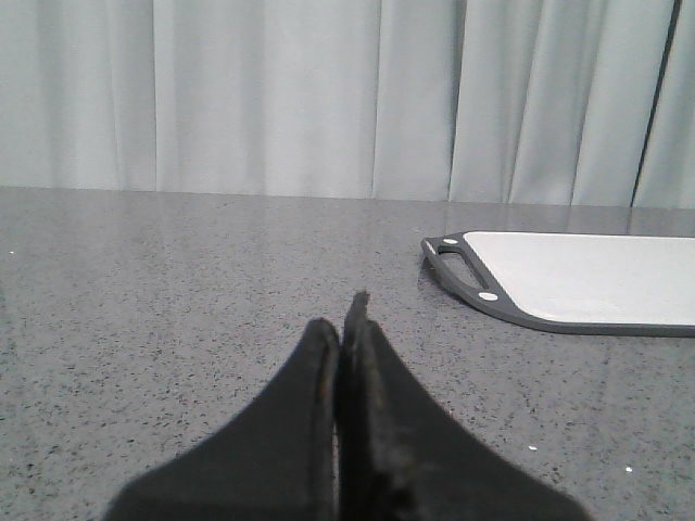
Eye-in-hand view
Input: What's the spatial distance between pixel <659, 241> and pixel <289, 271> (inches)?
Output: 16.6 in
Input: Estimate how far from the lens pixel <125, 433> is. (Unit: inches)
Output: 10.5 in
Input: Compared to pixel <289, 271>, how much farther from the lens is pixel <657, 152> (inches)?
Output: 11.7 in
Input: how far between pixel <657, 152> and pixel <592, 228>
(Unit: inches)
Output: 8.3 in
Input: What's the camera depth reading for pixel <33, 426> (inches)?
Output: 10.6 in
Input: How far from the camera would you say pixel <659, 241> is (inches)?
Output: 23.8 in
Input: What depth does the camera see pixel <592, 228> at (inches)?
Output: 26.7 in
